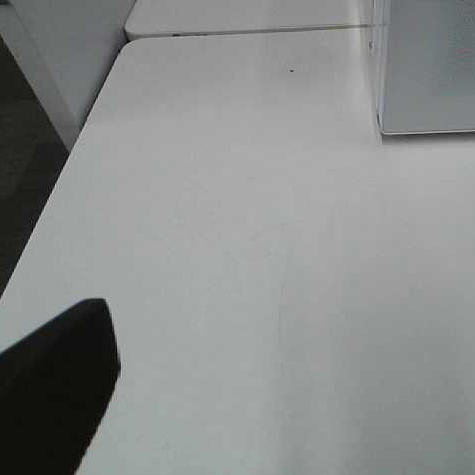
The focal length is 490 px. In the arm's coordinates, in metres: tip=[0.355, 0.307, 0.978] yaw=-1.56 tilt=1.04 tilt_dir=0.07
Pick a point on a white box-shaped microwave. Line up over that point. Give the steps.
White box-shaped microwave: at (457, 64)
Where the gripper would land: below the image
Error right in the image: about 0.124 m
Error up in the image: about 0.347 m
Image right, in the arm's axes = (cos(yaw), sin(yaw)) = (cos(-1.56), sin(-1.56)) = (0.011, -1.000)
Image up, in the arm's axes = (-sin(yaw), cos(yaw)) = (1.000, 0.011)
Move = error right * image right + error up * image up = 0.124 * (0.011, -1.000) + 0.347 * (1.000, 0.011) = (0.348, -0.120) m
Goal = tip + move = (0.355, 0.307) + (0.348, -0.120) = (0.703, 0.187) m
Distance to move = sqrt(0.348^2 + (-0.120)^2) = 0.368 m
Already lined up (within 0.02 m)? 0.368 >= 0.02, so no
